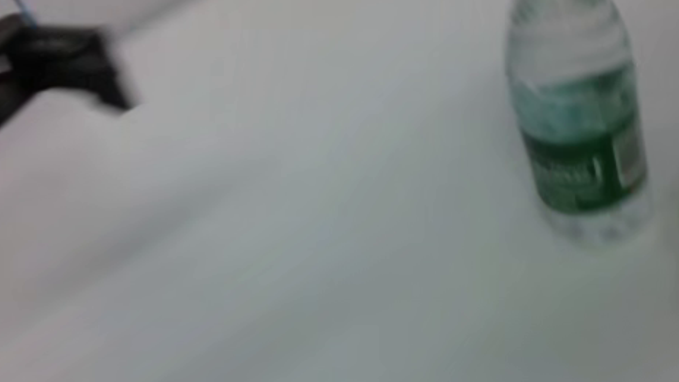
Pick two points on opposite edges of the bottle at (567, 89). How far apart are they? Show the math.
True span ≈ 5.7 cm
Edges: (509, 96), (636, 81)
Span in pixels = √((636 − 509)² + (96 − 81)²) = 128 px
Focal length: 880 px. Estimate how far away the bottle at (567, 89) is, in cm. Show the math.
Distance from the camera = focal length × true span / span in pixels = 880 × 5.7 / 128 = 39.2 cm
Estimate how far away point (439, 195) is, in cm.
52.3
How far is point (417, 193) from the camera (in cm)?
53.0
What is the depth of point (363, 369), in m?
0.46
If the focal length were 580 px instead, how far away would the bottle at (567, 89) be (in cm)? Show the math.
Distance from the camera = focal length × true span / span in pixels = 580 × 5.7 / 128 = 25.8 cm
